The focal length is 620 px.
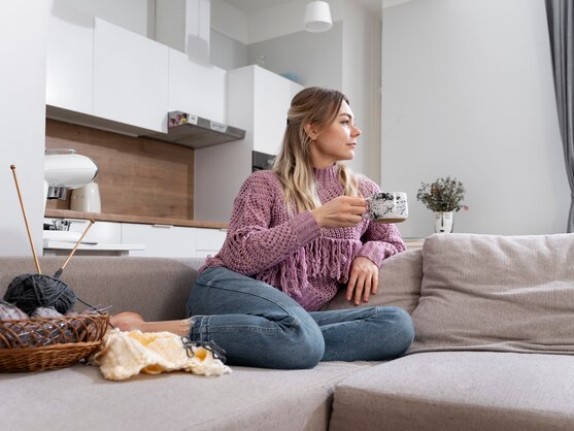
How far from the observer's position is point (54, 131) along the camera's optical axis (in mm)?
4064

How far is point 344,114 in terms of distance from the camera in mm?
2129

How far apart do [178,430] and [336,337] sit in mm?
777

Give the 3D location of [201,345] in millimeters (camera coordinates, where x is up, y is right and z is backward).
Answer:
(-297, -195, -1414)

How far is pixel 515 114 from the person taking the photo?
4.53 metres

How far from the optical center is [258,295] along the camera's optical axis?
1659mm

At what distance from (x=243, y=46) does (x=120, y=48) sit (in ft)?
6.44

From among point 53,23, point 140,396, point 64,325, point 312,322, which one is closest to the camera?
point 140,396

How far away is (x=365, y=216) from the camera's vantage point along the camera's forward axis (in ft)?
5.80

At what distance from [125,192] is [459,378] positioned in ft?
12.0

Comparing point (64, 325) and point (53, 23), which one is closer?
point (64, 325)

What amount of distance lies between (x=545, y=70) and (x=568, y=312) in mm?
3206

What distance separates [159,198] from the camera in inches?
192

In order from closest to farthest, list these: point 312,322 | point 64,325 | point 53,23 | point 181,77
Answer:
point 64,325 → point 312,322 → point 53,23 → point 181,77

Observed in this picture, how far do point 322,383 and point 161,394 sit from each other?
375 millimetres

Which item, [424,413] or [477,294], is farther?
[477,294]

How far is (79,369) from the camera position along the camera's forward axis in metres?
1.34

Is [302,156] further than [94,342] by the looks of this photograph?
Yes

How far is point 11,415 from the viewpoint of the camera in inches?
38.2

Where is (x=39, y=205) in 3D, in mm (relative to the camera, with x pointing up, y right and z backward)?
(29, -724, -1811)

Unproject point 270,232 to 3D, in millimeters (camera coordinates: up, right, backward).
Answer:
(-48, -47, -1763)

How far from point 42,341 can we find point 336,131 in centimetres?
118

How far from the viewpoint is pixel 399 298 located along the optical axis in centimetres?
193
